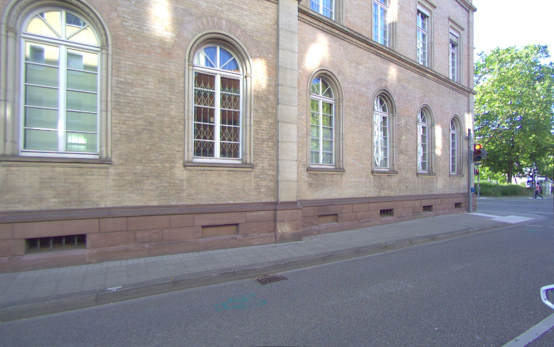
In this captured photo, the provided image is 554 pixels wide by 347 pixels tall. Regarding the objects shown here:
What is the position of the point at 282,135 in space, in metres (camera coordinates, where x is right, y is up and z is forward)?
(0.08, 0.95, 6.97)

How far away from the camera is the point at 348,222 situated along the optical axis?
8771 millimetres

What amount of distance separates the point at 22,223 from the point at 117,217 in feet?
4.42

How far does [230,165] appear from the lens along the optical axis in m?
6.41

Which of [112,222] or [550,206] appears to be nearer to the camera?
[112,222]

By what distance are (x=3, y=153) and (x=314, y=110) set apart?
6.91 metres

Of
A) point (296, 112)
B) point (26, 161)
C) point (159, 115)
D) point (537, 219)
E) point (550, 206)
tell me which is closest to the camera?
point (26, 161)

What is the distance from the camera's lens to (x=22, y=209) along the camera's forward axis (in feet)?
15.3

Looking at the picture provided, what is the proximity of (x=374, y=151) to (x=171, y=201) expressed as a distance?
739 cm

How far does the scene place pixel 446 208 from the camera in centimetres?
1292

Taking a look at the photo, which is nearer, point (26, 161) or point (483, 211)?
point (26, 161)

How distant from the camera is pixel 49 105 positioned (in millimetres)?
5070

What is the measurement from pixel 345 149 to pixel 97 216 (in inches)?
265

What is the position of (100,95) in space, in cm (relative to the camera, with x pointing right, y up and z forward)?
(-329, 142, 524)

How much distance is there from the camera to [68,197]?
500cm

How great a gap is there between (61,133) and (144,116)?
144 cm

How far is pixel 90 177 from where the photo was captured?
5160 mm

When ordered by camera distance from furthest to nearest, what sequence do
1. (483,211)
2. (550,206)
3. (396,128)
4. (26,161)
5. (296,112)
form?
(550,206)
(483,211)
(396,128)
(296,112)
(26,161)

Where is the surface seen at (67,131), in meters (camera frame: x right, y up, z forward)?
(-4.18, 0.84, 5.61)

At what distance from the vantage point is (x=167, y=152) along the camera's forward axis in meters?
5.78

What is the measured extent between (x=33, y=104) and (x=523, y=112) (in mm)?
35908

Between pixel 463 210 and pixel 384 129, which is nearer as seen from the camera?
pixel 384 129

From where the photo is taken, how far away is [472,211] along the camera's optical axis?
13.5 metres
